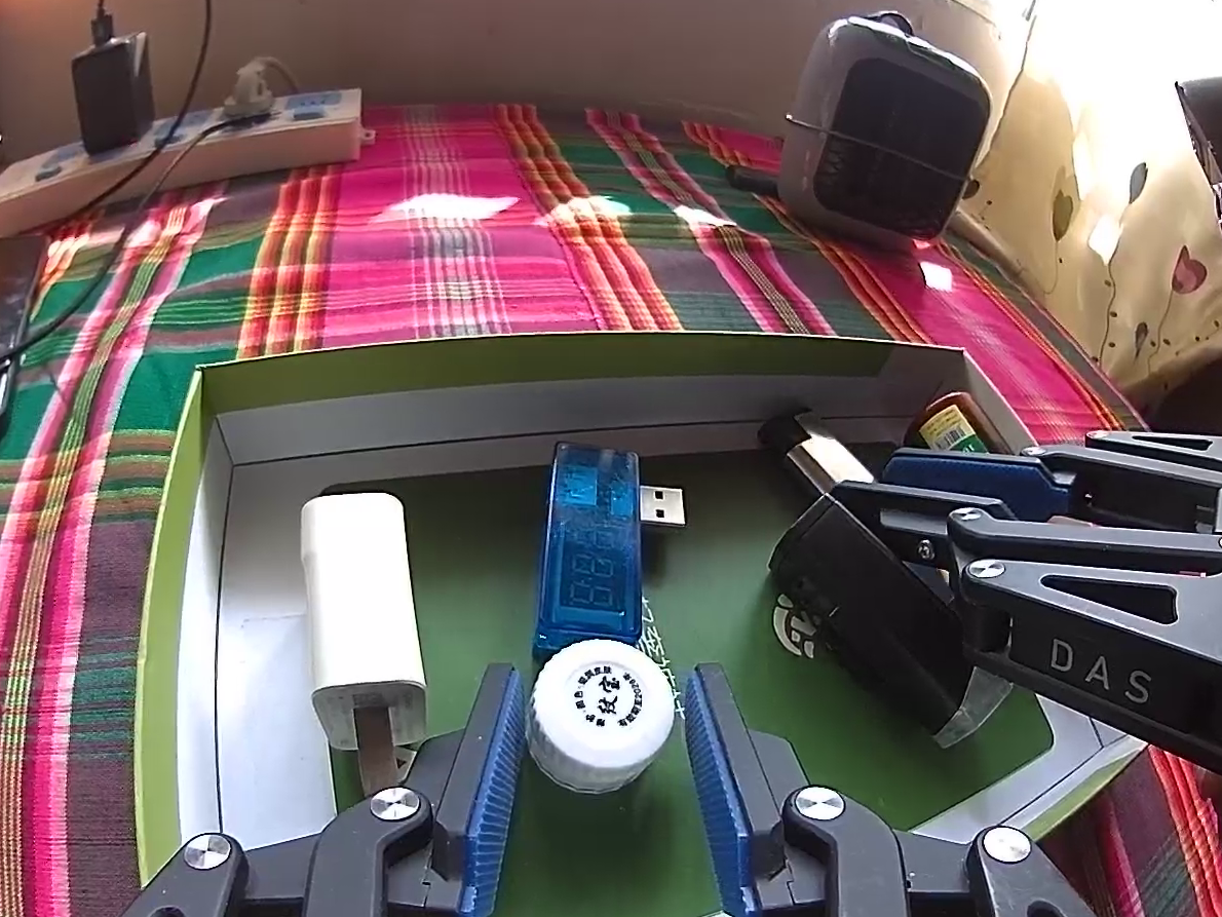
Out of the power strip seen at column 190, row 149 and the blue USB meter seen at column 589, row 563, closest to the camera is the blue USB meter.
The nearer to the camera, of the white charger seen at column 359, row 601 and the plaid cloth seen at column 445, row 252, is the white charger.
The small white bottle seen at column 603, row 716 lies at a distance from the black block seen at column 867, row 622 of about 6.9 centimetres.
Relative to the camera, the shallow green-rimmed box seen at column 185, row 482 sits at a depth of 11.4 centimetres.
